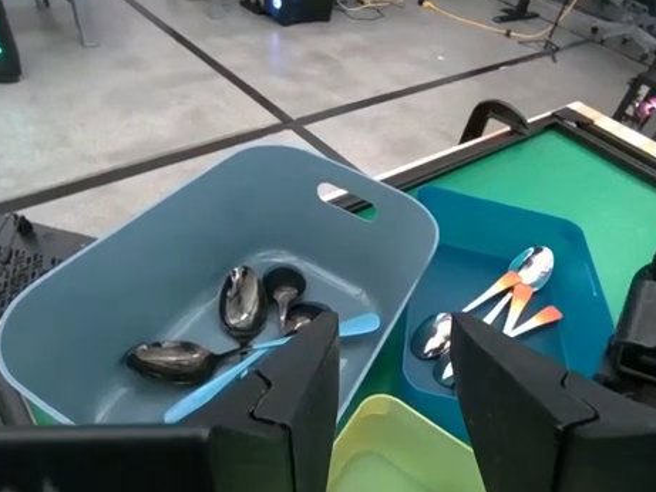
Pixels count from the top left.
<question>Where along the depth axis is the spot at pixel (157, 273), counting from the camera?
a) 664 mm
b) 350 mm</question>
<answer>b) 350 mm</answer>
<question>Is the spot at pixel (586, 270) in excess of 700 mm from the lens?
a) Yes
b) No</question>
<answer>b) No</answer>
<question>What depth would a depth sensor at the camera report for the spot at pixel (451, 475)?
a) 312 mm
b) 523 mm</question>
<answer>a) 312 mm</answer>
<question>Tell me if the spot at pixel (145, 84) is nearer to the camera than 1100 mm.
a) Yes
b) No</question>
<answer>b) No</answer>
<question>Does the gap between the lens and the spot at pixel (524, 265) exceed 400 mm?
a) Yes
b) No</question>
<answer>a) Yes</answer>
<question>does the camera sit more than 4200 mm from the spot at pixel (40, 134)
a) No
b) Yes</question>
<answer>a) No</answer>
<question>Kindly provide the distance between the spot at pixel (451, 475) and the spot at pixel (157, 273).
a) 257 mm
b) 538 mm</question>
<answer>a) 257 mm</answer>
